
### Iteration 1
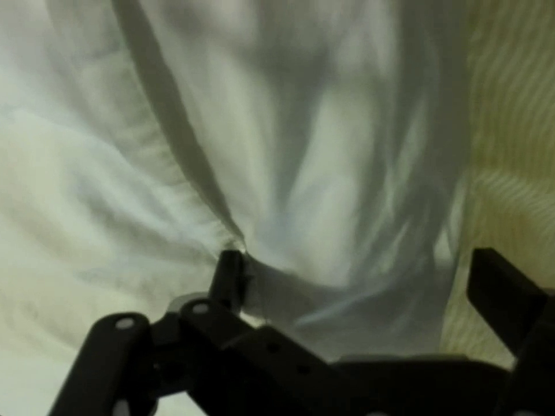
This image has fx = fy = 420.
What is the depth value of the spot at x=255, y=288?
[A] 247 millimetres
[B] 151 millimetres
[B] 151 millimetres
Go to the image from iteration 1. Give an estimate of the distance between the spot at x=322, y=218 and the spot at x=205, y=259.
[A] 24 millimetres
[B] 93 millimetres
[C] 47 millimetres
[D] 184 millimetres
[C] 47 millimetres

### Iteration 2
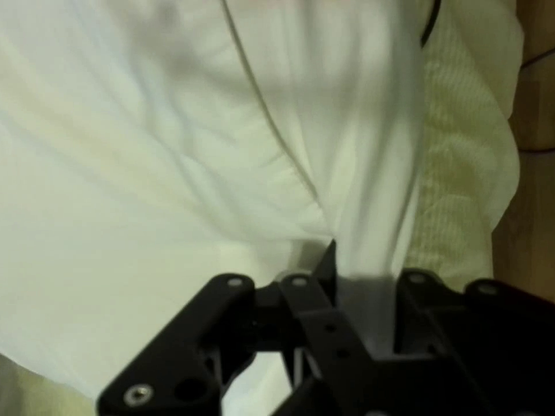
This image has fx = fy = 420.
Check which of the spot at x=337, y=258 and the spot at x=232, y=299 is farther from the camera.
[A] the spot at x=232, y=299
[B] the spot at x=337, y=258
[B] the spot at x=337, y=258
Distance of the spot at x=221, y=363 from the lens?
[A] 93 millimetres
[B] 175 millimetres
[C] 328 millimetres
[A] 93 millimetres
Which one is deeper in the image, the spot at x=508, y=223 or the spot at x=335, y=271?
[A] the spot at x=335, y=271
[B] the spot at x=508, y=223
[B] the spot at x=508, y=223

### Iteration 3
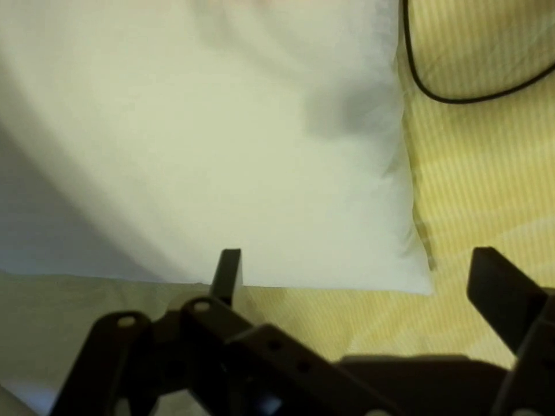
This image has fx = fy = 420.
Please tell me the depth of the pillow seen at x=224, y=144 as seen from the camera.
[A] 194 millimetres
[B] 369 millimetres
[B] 369 millimetres
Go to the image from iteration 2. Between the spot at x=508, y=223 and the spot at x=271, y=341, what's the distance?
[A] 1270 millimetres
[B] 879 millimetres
[A] 1270 millimetres

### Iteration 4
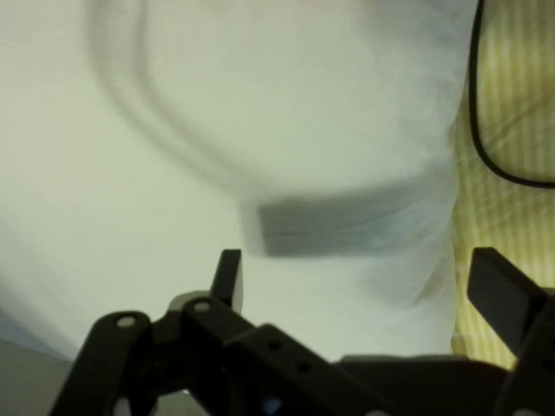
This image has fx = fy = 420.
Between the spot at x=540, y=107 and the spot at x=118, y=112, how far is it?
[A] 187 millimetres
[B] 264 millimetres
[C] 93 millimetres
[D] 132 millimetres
[B] 264 millimetres
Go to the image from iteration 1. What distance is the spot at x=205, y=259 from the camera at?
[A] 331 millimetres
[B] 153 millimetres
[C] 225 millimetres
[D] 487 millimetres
[B] 153 millimetres
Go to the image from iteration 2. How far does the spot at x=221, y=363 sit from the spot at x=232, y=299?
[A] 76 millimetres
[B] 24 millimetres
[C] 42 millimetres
[B] 24 millimetres
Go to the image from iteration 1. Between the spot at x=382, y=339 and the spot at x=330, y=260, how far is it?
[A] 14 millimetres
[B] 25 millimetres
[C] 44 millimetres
[C] 44 millimetres
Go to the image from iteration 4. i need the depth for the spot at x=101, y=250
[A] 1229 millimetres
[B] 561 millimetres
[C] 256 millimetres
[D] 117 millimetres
[C] 256 millimetres
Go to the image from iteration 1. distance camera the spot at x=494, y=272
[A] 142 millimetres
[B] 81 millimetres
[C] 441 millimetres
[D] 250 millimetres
[A] 142 millimetres
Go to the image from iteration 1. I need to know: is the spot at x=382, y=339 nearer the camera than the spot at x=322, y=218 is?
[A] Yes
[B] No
[B] No
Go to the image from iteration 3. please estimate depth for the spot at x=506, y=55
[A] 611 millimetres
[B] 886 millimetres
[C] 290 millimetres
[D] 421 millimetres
[D] 421 millimetres
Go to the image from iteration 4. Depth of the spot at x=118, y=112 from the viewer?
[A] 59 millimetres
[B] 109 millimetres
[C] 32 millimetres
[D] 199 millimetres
[D] 199 millimetres
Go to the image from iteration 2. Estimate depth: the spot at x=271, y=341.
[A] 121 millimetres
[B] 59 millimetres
[A] 121 millimetres
